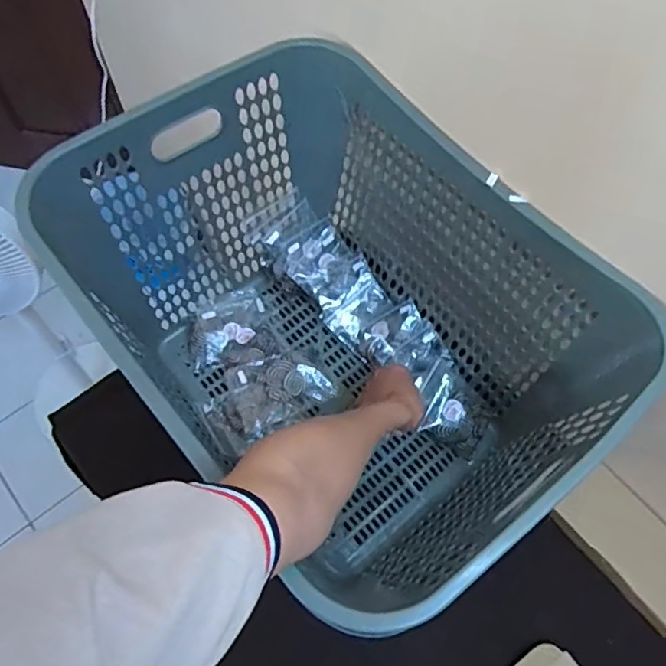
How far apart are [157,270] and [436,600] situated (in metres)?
0.58

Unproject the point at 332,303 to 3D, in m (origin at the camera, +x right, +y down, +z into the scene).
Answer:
(-0.001, -0.044, 0.844)

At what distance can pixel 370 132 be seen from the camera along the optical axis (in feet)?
2.40

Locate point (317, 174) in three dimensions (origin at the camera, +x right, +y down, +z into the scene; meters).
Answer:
(-0.024, -0.237, 0.852)

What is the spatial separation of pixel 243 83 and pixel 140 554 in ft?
1.89

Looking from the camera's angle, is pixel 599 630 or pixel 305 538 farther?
pixel 599 630

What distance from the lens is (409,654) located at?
69.4 centimetres

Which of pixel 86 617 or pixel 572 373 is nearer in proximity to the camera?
pixel 86 617

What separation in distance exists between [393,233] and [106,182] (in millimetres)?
384

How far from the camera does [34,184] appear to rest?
57.6 cm

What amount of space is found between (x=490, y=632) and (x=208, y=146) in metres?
0.69

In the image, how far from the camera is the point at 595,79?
690mm

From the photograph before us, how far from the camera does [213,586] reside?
0.28 meters

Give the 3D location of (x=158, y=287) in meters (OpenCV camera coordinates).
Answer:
(-0.250, -0.065, 0.814)

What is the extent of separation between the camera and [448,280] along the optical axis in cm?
77.9

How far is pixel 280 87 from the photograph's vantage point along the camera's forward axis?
0.71 metres

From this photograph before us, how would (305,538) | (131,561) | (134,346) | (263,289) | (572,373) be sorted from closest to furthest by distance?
(131,561)
(305,538)
(572,373)
(134,346)
(263,289)

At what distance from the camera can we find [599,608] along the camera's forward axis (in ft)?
2.30

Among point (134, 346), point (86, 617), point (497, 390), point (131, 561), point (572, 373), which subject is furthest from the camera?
point (497, 390)

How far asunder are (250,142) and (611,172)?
0.47 m

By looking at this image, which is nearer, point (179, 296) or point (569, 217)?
point (569, 217)

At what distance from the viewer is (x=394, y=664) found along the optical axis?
2.268 ft

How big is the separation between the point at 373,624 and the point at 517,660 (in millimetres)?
393
